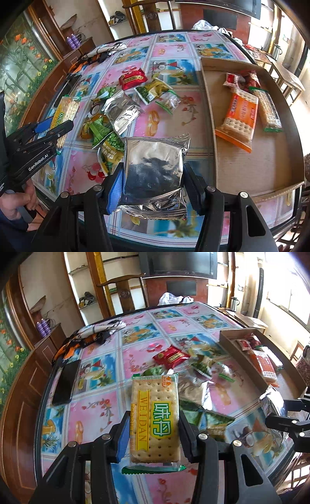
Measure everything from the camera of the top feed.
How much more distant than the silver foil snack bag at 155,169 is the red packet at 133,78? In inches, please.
6.3

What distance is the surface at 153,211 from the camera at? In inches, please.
3.6

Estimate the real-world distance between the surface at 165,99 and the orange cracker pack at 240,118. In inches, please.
5.5

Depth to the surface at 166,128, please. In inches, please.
8.2

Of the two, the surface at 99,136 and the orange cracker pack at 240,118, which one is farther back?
surface at 99,136

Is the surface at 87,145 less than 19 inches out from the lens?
Yes.

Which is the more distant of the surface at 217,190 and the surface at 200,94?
surface at 200,94

